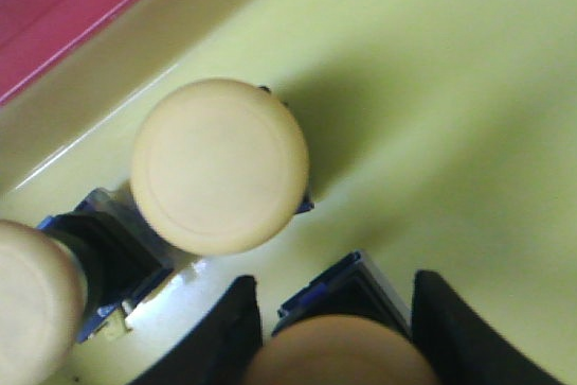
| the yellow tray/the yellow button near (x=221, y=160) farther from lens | The yellow tray |
